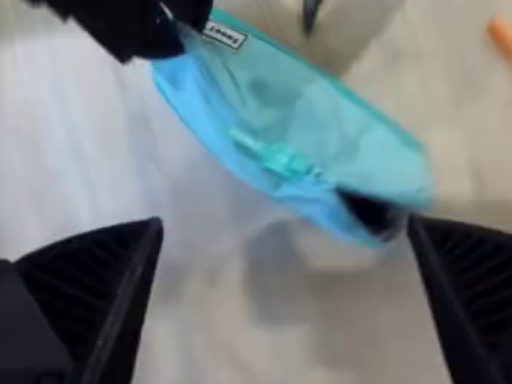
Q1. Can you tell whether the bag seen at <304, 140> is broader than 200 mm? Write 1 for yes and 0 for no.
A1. 0

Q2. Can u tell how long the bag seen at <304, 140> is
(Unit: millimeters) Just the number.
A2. 182

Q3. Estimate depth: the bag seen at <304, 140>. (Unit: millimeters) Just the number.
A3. 336

